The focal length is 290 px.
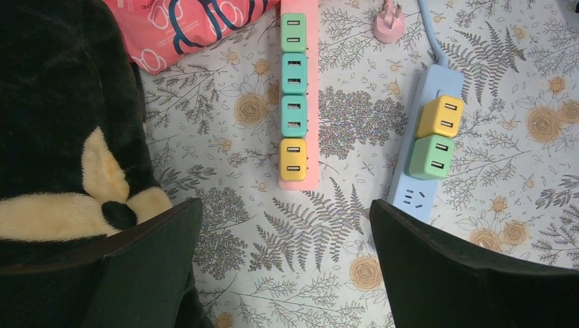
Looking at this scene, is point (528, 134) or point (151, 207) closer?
point (151, 207)

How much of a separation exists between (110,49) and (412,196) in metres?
0.339

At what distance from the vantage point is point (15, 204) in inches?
6.95

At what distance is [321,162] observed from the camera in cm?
35.3

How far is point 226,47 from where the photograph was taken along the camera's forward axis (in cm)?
36.1

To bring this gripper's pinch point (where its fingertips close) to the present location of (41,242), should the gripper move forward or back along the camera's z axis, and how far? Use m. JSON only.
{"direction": "forward", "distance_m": 0.031}

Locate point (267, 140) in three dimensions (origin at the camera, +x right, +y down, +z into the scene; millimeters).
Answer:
(-28, -32, 353)

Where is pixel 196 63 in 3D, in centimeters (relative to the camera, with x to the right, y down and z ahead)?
(-11.6, -12.8, 35.9)

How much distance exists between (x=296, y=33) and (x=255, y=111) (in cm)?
10.5

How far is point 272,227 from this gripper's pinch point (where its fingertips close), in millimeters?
204

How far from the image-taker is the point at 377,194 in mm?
352

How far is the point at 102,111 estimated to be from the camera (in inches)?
9.48

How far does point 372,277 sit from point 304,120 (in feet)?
0.662

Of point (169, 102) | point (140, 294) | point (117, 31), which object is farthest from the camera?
point (169, 102)

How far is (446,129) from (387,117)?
0.085m

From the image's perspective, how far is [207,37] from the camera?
330mm

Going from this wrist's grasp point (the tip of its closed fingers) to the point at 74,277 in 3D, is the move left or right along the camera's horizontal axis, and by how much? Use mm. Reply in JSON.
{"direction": "left", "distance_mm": 44}

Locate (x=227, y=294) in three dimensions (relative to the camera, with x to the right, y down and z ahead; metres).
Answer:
(-0.074, 0.146, 0.337)

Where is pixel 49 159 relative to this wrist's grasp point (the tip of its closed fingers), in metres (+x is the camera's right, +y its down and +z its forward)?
(-0.163, -0.024, 0.049)

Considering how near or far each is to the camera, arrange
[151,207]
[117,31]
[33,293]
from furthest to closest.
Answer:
[117,31] > [151,207] > [33,293]

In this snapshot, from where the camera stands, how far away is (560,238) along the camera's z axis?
354mm

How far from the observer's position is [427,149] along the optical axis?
0.935ft

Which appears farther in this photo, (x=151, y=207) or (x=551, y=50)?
(x=551, y=50)

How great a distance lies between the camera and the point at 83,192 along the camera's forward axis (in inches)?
8.35

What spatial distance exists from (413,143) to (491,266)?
281 mm

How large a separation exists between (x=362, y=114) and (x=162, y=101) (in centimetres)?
24.4

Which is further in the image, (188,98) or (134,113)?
(188,98)
